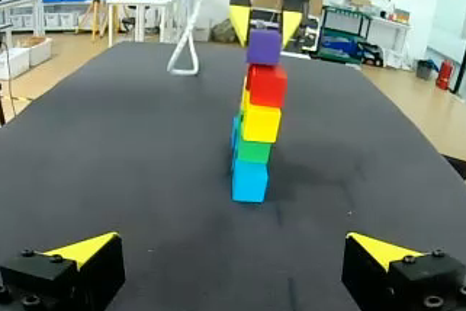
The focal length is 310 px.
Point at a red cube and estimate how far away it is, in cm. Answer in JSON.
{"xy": [266, 79], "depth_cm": 26.8}
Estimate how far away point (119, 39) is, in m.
3.656
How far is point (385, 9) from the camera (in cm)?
428.1
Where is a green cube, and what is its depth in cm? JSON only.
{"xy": [250, 151], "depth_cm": 28.8}
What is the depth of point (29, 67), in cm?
263.2
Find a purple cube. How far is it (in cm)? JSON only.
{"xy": [266, 42], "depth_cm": 27.2}
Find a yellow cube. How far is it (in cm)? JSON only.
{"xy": [262, 119], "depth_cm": 27.7}
